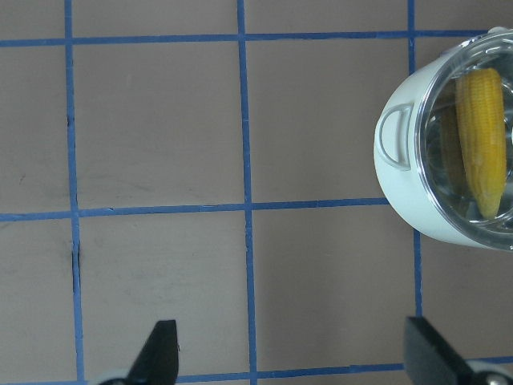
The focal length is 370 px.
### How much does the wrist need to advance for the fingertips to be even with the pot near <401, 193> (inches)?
approx. 11.3in

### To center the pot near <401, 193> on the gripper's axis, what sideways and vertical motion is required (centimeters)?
right: 15.8cm, then up: 2.8cm

